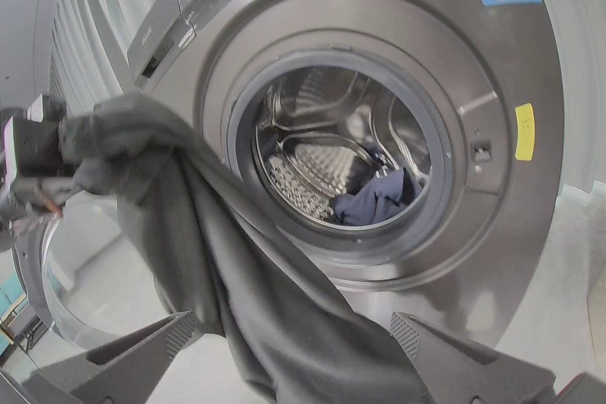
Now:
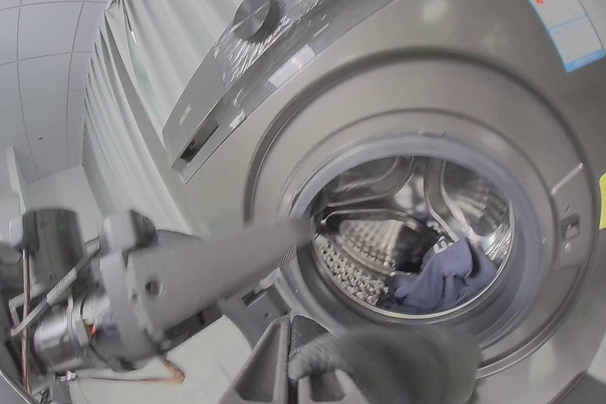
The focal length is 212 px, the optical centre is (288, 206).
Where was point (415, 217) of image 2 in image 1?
[364, 147]
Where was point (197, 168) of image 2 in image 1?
[156, 83]
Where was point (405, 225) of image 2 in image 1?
[355, 154]
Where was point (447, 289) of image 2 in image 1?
[378, 208]
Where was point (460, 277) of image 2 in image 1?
[391, 199]
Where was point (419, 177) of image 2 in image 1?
[368, 108]
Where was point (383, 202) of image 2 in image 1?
[333, 129]
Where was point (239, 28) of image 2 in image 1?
out of view
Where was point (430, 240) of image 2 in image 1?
[374, 169]
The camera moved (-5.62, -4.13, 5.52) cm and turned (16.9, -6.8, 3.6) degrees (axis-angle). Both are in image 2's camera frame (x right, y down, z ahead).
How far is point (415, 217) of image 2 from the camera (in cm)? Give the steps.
Same point in image 1: (364, 147)
Lens distortion: too large to triangulate
Depth ≈ 45.3 cm
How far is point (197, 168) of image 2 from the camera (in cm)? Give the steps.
Same point in image 1: (156, 83)
Lens distortion: too large to triangulate
Depth ≈ 33.6 cm
